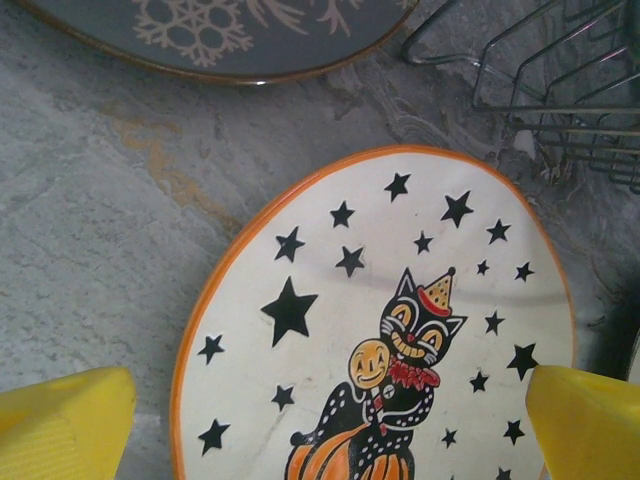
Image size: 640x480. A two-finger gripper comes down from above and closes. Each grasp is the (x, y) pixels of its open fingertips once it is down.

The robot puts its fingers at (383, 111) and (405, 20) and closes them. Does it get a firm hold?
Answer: No

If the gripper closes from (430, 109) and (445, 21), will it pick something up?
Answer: Yes

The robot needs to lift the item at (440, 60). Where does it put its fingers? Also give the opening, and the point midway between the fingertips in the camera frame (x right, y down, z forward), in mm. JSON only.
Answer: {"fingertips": [[428, 100], [432, 23]], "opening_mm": 40, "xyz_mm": [55, -93, 203]}

